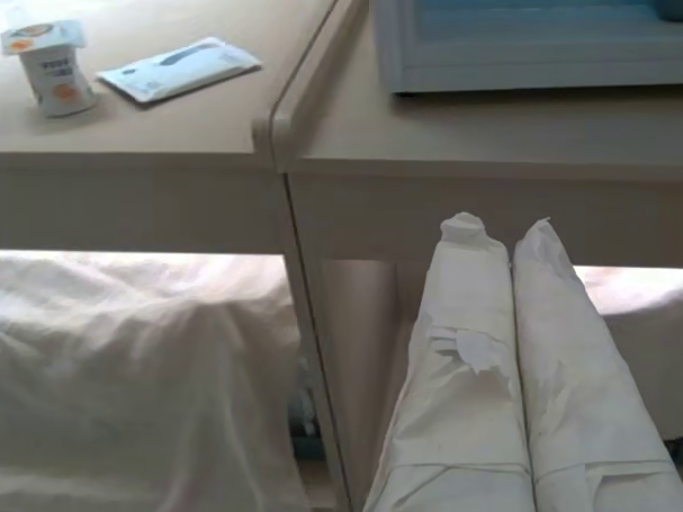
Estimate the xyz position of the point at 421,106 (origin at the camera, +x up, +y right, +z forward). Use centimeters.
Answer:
(12.4, 6.8, 61.6)

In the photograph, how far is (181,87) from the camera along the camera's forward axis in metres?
0.68

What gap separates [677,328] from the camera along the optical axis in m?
0.75

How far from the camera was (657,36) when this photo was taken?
1.865ft

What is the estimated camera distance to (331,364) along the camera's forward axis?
731 mm

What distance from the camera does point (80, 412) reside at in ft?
3.13

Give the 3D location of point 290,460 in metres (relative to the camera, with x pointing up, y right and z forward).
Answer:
(-0.254, -0.062, 0.911)

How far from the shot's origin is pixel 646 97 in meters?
0.59

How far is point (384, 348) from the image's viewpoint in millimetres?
982

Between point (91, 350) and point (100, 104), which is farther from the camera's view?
point (91, 350)

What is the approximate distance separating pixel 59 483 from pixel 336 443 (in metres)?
0.40

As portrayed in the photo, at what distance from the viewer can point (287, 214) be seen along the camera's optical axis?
62.1 cm

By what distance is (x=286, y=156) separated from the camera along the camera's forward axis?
0.58 m

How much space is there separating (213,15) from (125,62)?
13.8 centimetres

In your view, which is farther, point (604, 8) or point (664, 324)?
point (664, 324)

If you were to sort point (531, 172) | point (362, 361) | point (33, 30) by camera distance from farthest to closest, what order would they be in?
point (362, 361) → point (33, 30) → point (531, 172)

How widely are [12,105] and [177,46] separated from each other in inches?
6.47

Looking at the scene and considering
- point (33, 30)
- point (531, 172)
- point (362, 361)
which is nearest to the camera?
point (531, 172)

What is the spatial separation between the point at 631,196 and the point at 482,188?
0.11 m

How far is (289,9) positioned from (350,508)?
22.69 inches

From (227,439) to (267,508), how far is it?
99mm

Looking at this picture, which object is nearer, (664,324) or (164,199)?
(164,199)

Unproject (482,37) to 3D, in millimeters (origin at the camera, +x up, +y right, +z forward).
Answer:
(175, 114, 589)
